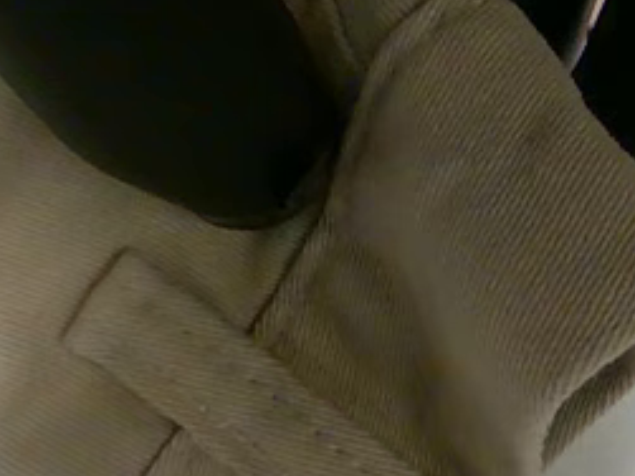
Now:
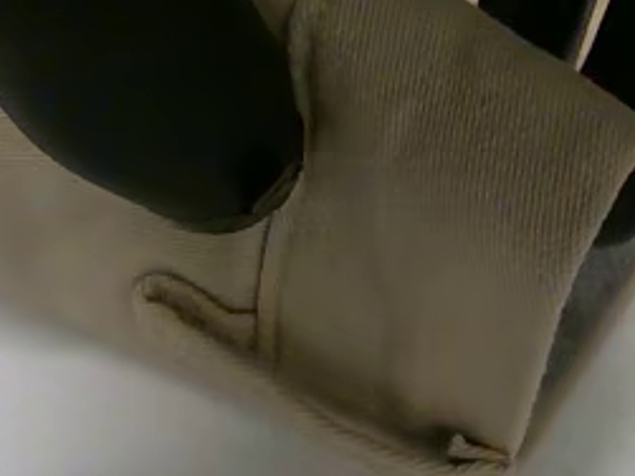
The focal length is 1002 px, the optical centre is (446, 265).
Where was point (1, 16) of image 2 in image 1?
on the gripper
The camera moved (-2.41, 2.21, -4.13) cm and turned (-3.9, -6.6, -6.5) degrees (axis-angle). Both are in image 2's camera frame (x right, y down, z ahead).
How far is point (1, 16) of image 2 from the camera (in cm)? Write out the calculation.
Same point in image 1: it moves with the camera, so can't triangulate
Depth ≈ 7.0 cm
